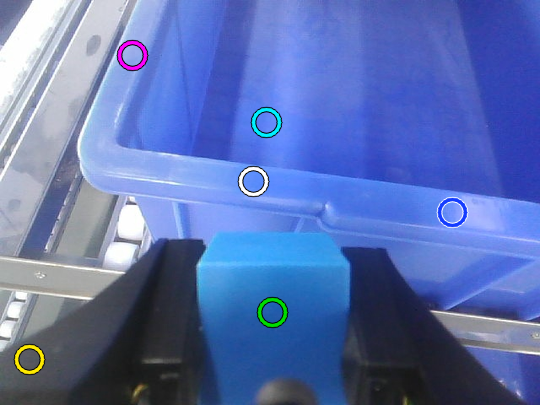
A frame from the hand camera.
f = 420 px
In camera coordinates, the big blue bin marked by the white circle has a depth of 18.9 cm.
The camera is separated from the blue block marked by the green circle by 9.4 cm.
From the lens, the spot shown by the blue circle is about 19.1 cm away.
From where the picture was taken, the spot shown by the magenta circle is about 21.7 cm away.
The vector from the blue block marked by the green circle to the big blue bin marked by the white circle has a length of 10.0 cm.
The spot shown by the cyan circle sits 41.5 cm from the camera.
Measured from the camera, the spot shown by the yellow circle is 6.6 cm away.
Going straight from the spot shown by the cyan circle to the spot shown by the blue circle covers 25.1 cm.
